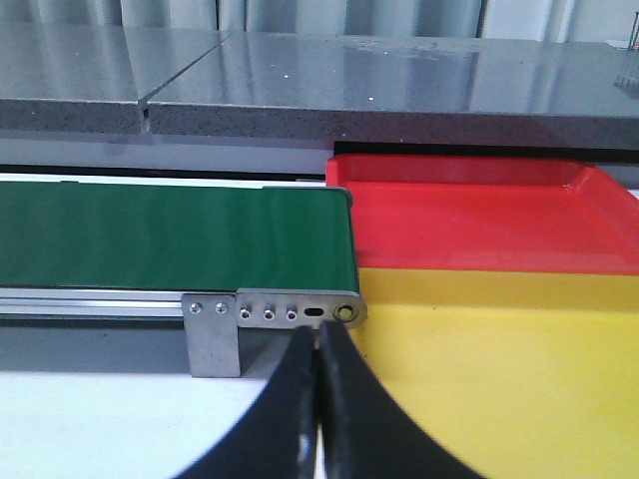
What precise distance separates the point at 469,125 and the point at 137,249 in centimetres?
39.6

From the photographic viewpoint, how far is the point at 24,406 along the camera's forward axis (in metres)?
0.31

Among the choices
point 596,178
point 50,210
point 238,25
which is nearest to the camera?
point 50,210

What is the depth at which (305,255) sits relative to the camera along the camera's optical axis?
340 mm

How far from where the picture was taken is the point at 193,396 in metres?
0.32

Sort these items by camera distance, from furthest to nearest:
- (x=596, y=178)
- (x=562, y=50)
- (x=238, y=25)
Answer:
(x=238, y=25) > (x=562, y=50) > (x=596, y=178)

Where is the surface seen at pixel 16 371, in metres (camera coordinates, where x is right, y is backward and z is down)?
(-0.202, -0.334, 0.097)

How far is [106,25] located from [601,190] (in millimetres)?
1008

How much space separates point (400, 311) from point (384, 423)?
326 mm

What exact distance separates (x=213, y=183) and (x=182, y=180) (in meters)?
0.04

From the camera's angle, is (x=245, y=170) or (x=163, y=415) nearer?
(x=163, y=415)

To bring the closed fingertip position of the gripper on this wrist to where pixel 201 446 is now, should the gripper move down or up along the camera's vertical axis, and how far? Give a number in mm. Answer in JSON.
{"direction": "down", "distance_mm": 95}

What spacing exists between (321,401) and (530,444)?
0.25 meters

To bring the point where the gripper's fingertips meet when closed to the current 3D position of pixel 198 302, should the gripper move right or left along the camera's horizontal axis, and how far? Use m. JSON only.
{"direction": "left", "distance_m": 0.076}

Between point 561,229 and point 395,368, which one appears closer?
point 395,368

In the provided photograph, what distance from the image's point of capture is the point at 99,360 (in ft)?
1.13

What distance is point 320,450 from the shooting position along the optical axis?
0.20m

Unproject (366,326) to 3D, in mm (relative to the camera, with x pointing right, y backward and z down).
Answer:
(39, -377, 76)

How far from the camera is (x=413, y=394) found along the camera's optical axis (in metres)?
0.32

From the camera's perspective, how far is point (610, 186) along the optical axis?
54.4cm

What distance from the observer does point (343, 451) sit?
0.220 ft

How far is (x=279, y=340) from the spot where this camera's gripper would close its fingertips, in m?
0.26

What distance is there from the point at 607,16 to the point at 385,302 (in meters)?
1.02

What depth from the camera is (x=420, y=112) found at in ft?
1.84

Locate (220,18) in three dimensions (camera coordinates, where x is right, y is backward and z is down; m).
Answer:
(-0.217, -1.114, -0.471)

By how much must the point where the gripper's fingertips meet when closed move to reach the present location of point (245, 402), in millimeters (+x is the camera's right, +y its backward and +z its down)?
(-49, -200, 80)

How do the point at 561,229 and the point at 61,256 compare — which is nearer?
the point at 61,256
